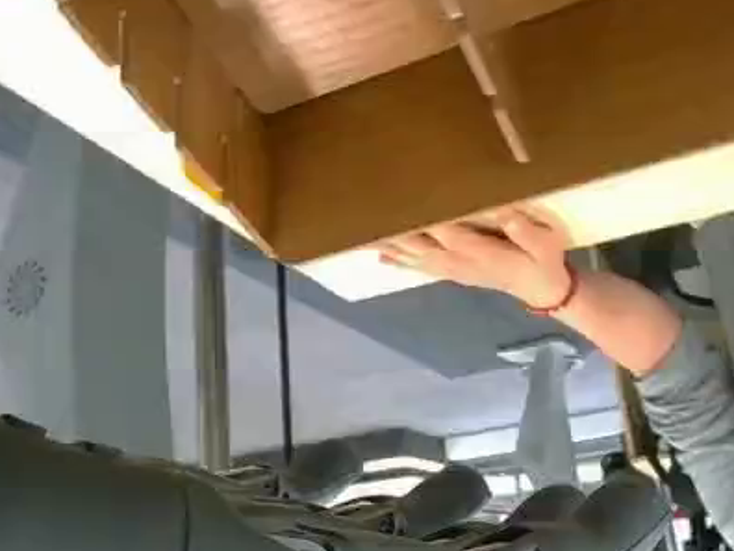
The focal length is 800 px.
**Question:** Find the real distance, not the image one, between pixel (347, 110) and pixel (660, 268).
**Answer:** ~67.2 inches

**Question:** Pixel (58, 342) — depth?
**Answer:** ~45.6 inches

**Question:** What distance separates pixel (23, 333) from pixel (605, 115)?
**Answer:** ~44.1 inches

